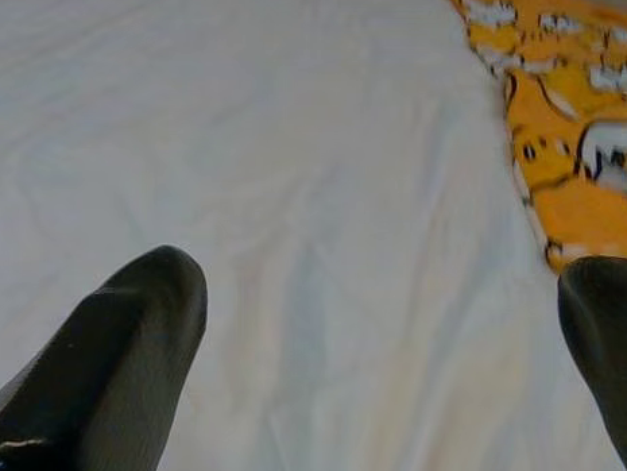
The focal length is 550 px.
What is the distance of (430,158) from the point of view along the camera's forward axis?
467mm

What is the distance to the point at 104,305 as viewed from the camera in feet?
0.254

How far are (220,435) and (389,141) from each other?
32.5 cm

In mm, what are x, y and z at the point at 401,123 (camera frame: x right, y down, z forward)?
(84, -107, 520)

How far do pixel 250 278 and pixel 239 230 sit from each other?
0.157 feet

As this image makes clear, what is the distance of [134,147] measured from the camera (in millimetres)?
418

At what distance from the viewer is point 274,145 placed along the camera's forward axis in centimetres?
45.2

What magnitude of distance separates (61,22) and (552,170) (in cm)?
54.5

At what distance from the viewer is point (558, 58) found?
0.738m

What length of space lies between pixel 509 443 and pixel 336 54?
52.6 centimetres

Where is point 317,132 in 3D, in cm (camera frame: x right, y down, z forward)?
(0.4, -9.0, 48.1)

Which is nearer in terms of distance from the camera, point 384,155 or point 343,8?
point 384,155

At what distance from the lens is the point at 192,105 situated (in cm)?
49.1

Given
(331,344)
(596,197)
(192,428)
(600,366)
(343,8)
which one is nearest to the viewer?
(600,366)

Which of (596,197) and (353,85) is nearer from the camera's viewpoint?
(596,197)

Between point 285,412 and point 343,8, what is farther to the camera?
point 343,8

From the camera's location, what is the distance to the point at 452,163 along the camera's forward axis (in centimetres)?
46.5

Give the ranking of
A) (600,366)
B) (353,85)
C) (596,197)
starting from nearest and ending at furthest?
1. (600,366)
2. (596,197)
3. (353,85)

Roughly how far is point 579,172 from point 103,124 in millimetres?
395

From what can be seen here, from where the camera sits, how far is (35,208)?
0.342m

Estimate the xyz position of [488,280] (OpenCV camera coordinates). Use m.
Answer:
(0.110, 0.028, 0.338)

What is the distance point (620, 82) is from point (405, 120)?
0.367 meters

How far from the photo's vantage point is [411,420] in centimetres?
24.5
